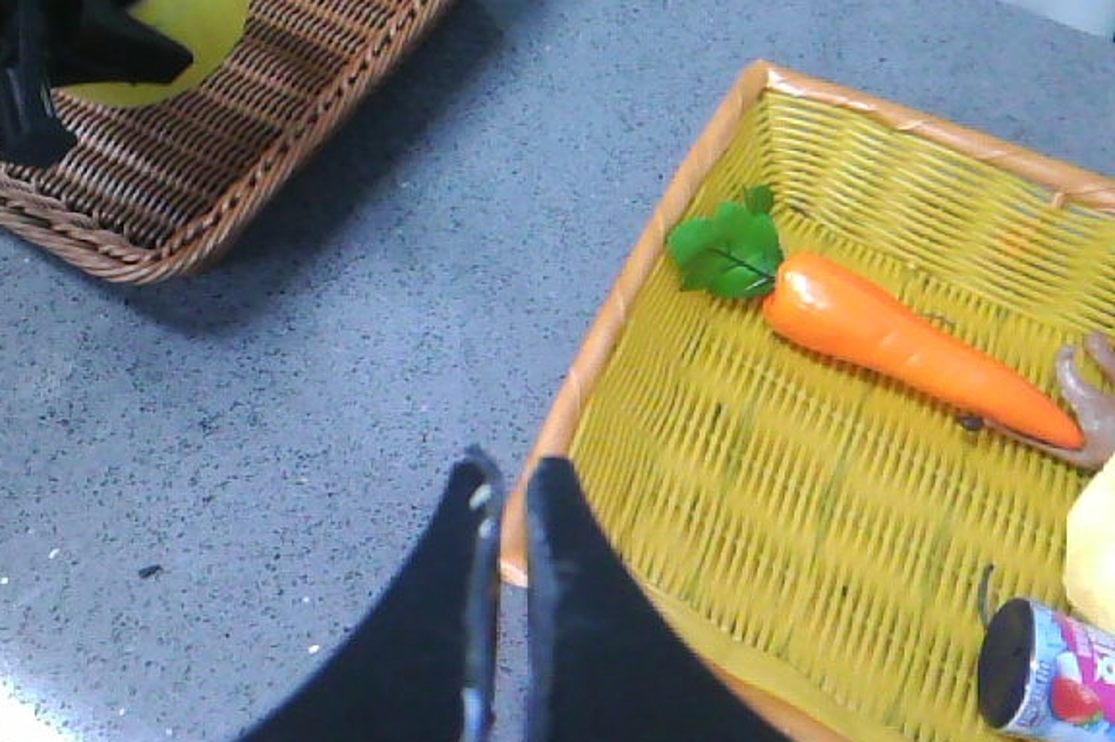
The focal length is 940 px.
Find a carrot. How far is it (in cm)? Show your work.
Location: (826, 308)
Edge pixels: (691, 220), (1060, 408)
Apparent size = sqrt((1060 - 691)^2 + (408 - 220)^2) = 414 px
Actual size ≈ 17.1 cm
Distance = focal length * actual size / apparent size = 940 * 17.1 / 414 = 38.8 cm
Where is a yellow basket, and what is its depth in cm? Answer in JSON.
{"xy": [812, 520], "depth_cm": 39.8}
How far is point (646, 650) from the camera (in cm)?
7.4
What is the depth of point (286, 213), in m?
0.491
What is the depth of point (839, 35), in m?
0.571
